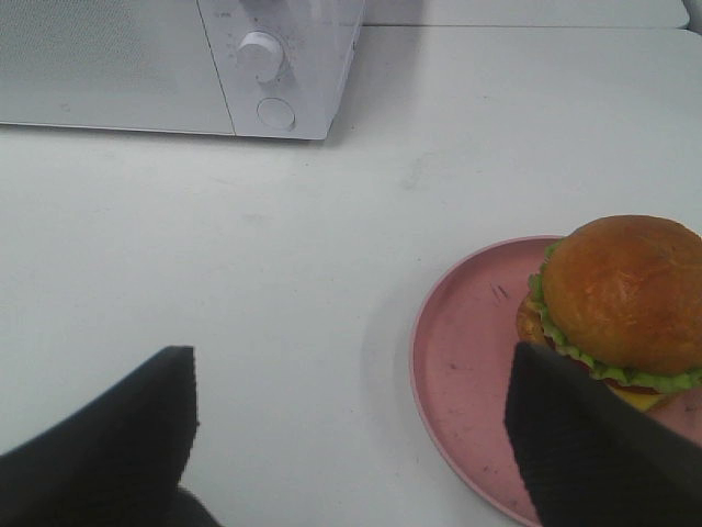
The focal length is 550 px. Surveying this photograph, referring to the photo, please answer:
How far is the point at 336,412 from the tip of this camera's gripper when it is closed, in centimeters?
25.9

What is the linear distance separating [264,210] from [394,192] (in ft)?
0.39

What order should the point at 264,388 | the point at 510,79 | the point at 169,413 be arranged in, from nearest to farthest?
the point at 169,413 → the point at 264,388 → the point at 510,79

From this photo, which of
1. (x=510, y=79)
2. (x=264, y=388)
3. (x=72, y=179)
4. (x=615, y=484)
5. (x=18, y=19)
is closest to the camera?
(x=615, y=484)

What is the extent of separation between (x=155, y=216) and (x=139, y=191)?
0.135 ft

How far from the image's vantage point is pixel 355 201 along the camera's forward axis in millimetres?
494

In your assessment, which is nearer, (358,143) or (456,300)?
(456,300)

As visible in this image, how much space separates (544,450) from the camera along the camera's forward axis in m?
0.10

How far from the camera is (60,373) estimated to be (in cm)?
40.1

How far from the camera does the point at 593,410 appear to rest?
3.47 inches

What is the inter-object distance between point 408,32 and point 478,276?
387 mm

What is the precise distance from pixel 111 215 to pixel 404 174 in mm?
272

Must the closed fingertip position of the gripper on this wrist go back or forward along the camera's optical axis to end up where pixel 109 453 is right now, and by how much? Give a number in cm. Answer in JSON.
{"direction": "back", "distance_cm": 4.0}

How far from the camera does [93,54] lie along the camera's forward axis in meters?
0.50

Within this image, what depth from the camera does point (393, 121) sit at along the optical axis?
22.28 inches

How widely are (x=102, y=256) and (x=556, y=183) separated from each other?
402mm

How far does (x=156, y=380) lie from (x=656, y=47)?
0.69 meters

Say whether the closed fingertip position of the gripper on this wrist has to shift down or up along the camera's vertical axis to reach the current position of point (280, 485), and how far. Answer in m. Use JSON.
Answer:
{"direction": "down", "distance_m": 0.118}

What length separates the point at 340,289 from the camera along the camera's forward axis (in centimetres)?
43.1

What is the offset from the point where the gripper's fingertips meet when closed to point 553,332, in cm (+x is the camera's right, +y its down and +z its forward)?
(12.2, 2.3, 21.2)

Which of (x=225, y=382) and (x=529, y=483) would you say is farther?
(x=225, y=382)

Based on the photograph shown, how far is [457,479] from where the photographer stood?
33.2 centimetres

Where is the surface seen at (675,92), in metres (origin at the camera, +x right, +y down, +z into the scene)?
(0.332, -0.153, 0.567)

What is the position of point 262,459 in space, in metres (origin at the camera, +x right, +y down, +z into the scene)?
(-0.056, 0.138, 0.350)

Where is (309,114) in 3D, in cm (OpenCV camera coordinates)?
(-3.8, -11.8, 50.7)

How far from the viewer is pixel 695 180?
0.48m

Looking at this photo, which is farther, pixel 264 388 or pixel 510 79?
pixel 510 79
